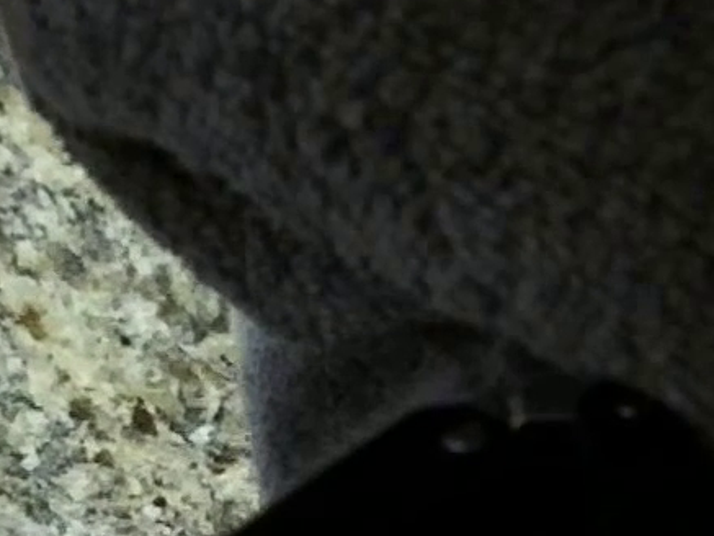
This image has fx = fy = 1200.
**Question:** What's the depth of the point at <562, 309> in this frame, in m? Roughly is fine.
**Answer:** ~0.13 meters

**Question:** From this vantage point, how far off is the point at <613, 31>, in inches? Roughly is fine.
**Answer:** ~5 inches

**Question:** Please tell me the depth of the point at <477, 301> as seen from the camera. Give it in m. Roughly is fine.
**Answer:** ~0.13 meters

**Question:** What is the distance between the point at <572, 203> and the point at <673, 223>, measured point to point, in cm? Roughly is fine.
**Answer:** ~1 centimeter

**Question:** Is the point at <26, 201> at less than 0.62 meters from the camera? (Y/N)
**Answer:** Y

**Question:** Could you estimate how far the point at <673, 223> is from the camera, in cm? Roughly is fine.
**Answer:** ~13 centimeters

